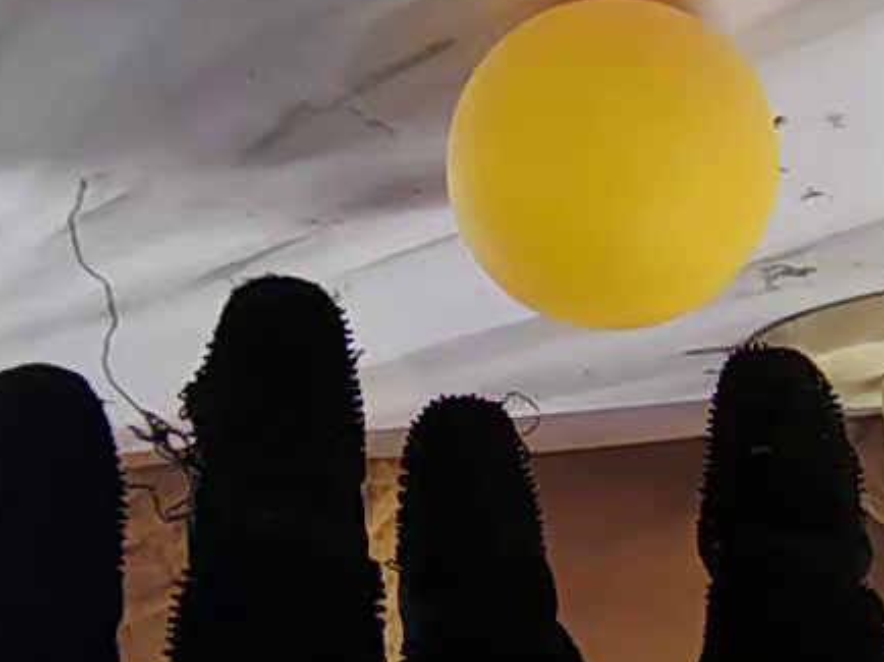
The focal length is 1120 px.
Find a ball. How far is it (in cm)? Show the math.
Location: (612, 153)
Opposite edges: (449, 176), (774, 149)
Size in pixels = √((774 - 449)² + (176 - 149)²) = 326 px
Actual size ≈ 3.7 cm
Depth = focal length · actual size / size in pixels = 1120 · 3.7 / 326 = 12.7 cm
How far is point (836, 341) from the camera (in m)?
0.27
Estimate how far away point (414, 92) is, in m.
0.16
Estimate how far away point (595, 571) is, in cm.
49.7
